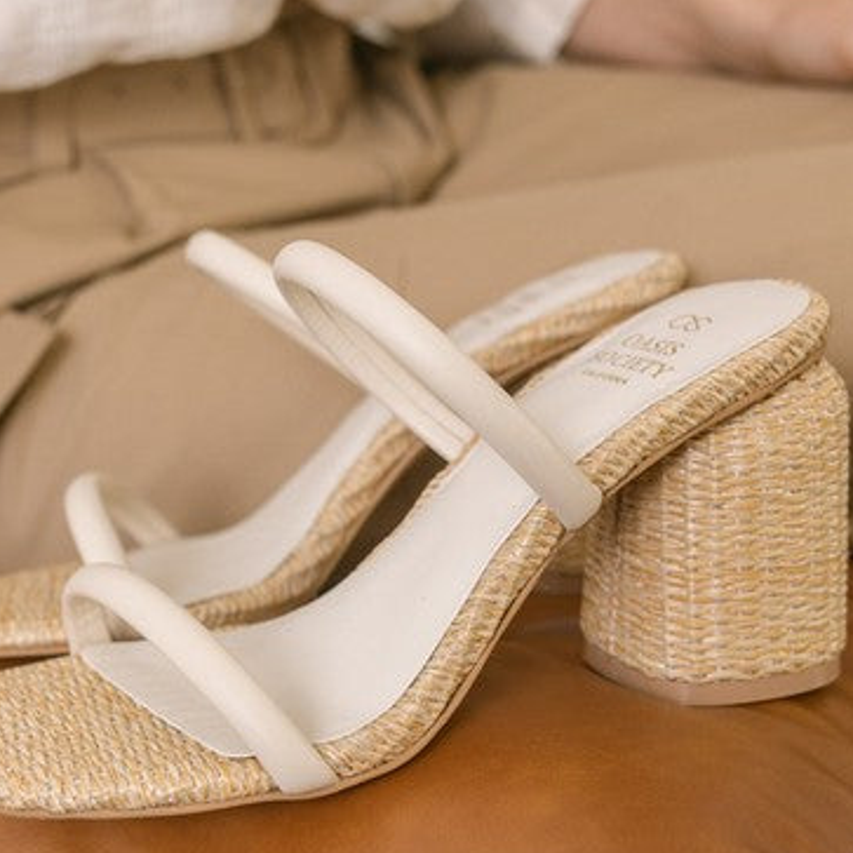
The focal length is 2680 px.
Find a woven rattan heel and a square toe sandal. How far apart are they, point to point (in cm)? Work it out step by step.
Woven rattan heel: pixel (729, 558), depth ≈ 63.2 cm
Square toe sandal: pixel (461, 565), depth ≈ 65.0 cm
Difference across the image ≈ 6.2 cm
Depth difference = 65.0 - 63.2 = 1.8 cm
Straight-line distance = √(difference across the image² + depth difference²) = √(6.2² + 1.8²) = 6.5 cm
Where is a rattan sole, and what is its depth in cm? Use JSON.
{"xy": [175, 771], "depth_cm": 61.5}
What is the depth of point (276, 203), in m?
0.905
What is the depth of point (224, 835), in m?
0.622
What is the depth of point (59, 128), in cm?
90.5
